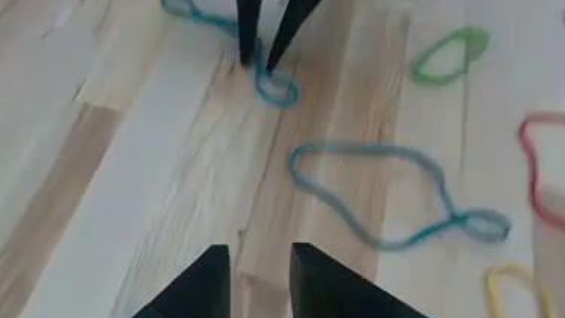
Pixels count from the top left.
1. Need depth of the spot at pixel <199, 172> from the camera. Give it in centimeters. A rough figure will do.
30 cm
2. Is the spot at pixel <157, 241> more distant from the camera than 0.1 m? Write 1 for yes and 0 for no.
1
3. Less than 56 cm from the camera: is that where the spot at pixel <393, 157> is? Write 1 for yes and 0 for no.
1
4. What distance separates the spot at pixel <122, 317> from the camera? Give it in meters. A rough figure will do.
0.24 m
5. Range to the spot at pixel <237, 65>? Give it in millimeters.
356 mm
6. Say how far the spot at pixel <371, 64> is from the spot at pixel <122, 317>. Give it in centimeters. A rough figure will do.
25 cm
